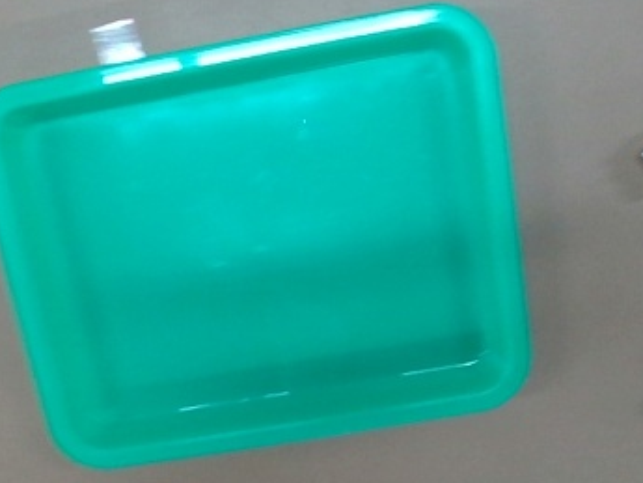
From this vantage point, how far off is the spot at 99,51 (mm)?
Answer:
472 mm
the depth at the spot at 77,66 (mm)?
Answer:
474 mm
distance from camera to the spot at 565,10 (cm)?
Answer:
47.3 cm
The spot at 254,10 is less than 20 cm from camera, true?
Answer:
no
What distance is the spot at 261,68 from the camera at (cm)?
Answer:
46.5 cm
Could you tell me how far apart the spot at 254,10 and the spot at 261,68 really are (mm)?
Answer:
38 mm
